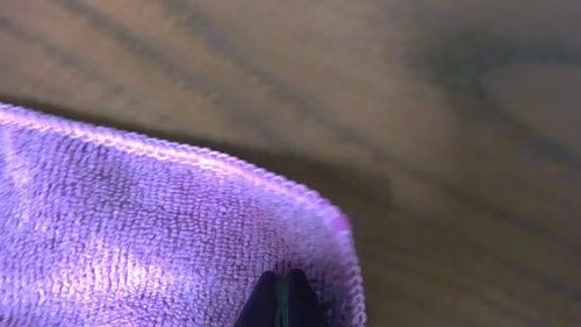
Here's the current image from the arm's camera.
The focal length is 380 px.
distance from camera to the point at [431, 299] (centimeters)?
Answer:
10.3 centimeters
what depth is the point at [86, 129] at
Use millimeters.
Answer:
102 millimeters
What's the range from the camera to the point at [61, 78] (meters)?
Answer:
0.103 meters
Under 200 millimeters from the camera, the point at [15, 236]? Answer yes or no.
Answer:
yes
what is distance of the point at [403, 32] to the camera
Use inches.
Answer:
4.5 inches
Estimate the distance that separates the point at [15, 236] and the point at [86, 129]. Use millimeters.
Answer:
34 millimeters
